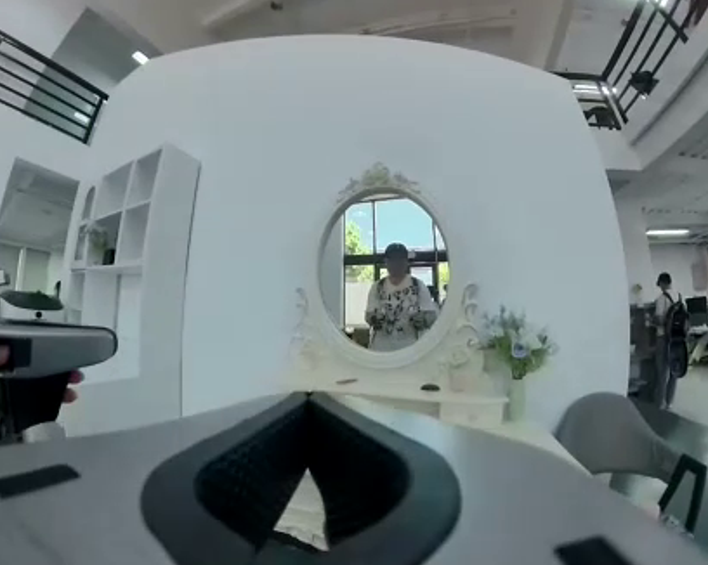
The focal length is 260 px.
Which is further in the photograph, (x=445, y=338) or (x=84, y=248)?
(x=84, y=248)

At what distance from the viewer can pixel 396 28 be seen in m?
3.13

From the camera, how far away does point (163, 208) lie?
37.93 inches

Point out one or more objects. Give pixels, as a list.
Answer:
- oval mirror (387, 271)

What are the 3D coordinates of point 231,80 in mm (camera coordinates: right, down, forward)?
(-676, -1187, 1161)

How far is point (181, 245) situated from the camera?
1.06 meters

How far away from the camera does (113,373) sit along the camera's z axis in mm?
818

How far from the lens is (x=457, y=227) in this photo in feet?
2.74

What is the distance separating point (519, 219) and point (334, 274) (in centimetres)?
65.3

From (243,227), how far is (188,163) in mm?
518

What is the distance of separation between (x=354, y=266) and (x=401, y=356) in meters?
0.34

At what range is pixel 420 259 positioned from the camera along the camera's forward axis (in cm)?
87.1

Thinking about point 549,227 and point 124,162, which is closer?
point 549,227

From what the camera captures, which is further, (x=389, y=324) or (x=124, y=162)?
(x=124, y=162)

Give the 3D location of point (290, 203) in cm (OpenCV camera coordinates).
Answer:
(-24.3, -31.0, 97.1)

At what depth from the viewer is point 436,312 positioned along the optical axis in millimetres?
840

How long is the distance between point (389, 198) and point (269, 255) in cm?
50.1

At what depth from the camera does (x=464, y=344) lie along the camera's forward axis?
2.600ft
